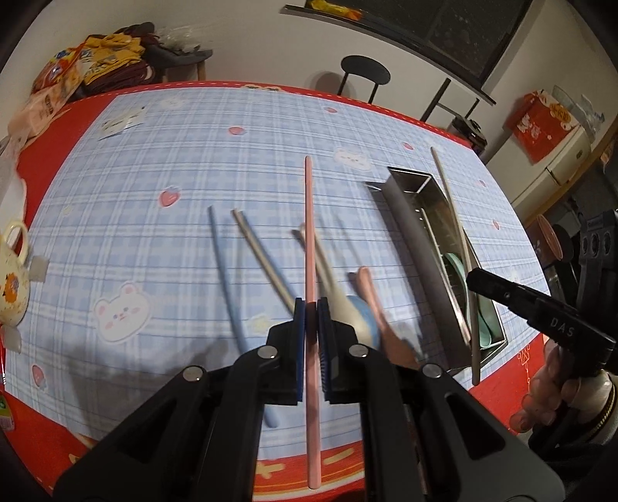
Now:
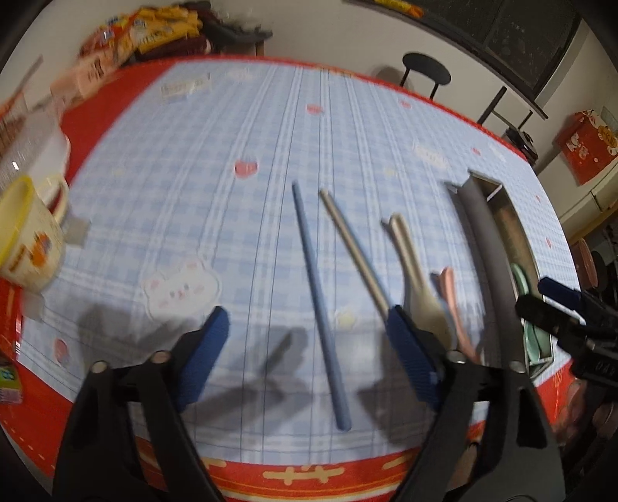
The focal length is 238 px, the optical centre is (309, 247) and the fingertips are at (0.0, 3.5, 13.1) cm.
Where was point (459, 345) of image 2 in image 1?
[383, 341]
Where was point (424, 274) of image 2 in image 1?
[336, 276]
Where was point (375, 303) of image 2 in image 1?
[287, 309]
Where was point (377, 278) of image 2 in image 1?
[287, 285]
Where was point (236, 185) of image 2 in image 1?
[161, 214]
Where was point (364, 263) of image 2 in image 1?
[273, 273]
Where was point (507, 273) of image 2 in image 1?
[435, 265]
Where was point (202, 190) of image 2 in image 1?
[134, 222]
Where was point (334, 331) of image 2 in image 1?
[249, 337]
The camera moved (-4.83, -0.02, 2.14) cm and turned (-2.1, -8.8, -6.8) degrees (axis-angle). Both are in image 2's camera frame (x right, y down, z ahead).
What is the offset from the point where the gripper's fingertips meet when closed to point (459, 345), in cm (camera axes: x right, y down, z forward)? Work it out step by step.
In image 1: (383, 341)
Lens distortion: too large to triangulate
Estimated depth ≈ 18.0 cm
Right of the camera ≈ 14.3 cm
Down from the camera ≈ 9.3 cm
From the fingertips = (right, down, depth) − fingertips = (14.3, 9.3, 18.0) − (0.0, 3.5, 13.1) = (14.3, 5.8, 4.9) cm
Between the fingers? no
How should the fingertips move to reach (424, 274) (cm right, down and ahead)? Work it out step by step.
In image 1: (336, 276)
Lens distortion: too large to triangulate
Estimated depth ≈ 21.7 cm
Right of the camera ≈ 11.5 cm
Down from the camera ≈ 2.7 cm
From the fingertips = (right, down, depth) − fingertips = (11.5, 2.7, 21.7) − (0.0, 3.5, 13.1) = (11.5, -0.8, 8.6) cm
Between the fingers? no
